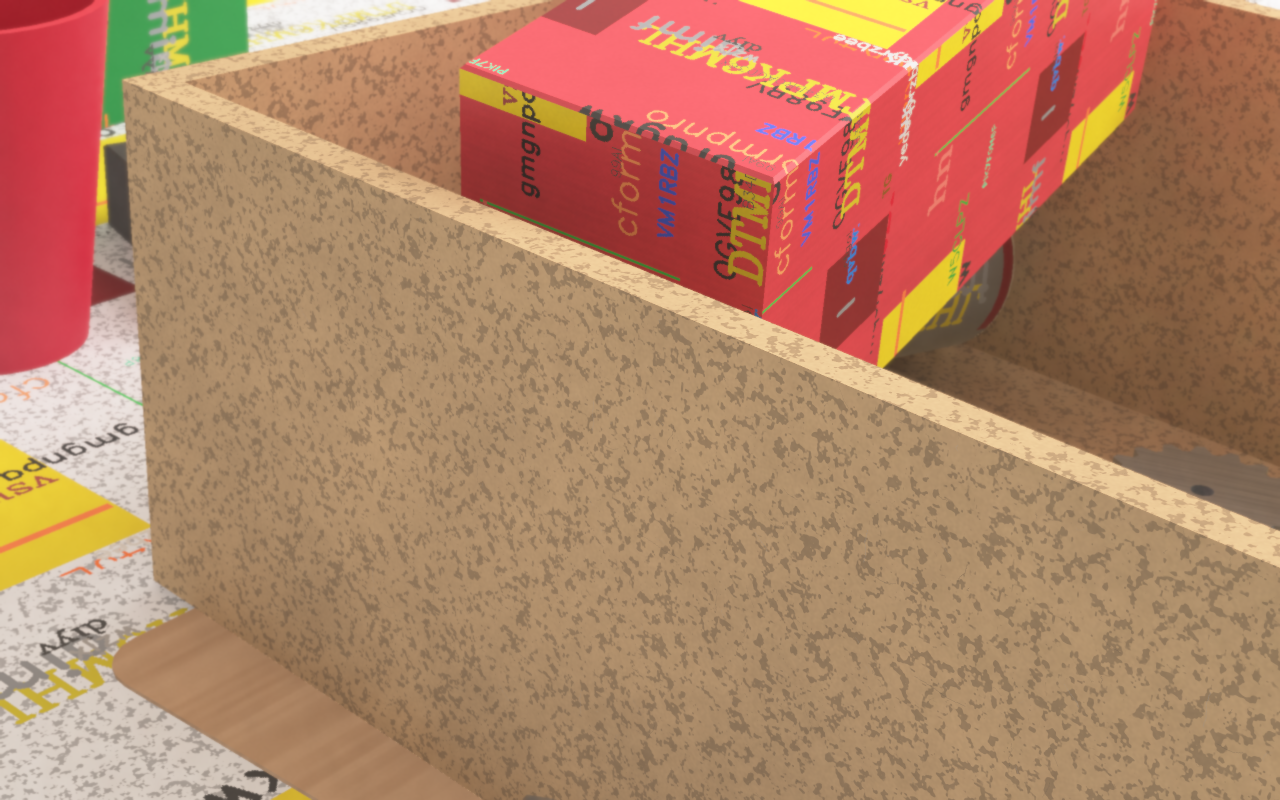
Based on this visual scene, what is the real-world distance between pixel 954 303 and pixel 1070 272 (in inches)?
1.86

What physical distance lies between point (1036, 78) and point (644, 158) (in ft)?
0.411

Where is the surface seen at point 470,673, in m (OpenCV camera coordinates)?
(-0.033, 0.053, 0.399)

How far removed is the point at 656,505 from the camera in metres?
0.347

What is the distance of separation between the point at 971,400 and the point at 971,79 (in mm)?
176

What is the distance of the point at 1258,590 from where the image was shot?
27.0cm

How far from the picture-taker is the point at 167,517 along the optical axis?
0.464 m

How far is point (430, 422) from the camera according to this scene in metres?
0.385

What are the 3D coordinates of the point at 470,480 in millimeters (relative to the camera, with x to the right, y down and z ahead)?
(-31, 15, 381)

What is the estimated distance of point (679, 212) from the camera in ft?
1.207

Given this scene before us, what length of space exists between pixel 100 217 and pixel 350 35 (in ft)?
0.813

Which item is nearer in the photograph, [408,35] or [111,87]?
[408,35]

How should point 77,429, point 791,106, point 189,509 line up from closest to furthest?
point 791,106
point 189,509
point 77,429

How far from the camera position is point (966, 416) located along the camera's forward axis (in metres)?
0.302

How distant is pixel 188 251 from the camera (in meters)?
0.425

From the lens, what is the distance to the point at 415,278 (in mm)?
375

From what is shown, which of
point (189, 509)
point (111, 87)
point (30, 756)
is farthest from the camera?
point (111, 87)

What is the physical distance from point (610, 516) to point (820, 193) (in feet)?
0.231

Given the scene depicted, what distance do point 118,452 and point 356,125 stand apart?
126 mm

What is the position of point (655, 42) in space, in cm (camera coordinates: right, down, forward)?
(0.3, -6.8, 39.0)

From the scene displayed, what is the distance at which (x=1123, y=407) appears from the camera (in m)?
0.579

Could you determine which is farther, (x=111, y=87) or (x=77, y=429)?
(x=111, y=87)

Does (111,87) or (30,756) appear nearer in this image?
(30,756)
